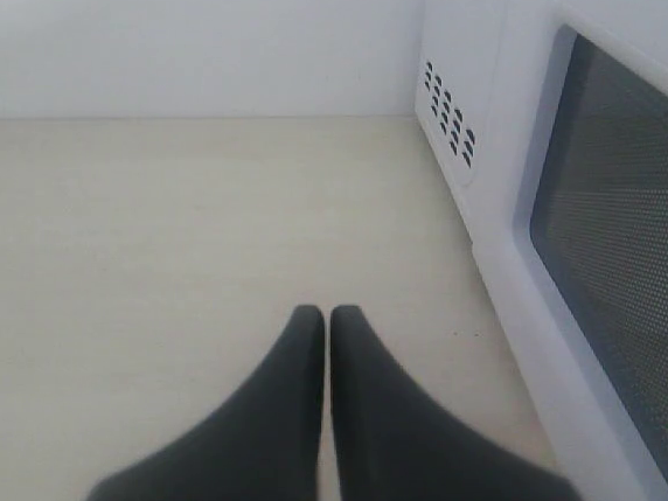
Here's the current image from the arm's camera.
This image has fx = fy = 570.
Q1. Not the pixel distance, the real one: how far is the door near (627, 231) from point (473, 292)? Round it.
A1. about 19 centimeters

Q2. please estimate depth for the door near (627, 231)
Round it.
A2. about 25 centimeters

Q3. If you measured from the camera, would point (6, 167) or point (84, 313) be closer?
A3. point (84, 313)

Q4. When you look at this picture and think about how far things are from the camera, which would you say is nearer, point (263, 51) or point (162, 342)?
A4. point (162, 342)

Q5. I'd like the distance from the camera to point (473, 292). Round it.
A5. about 43 centimeters

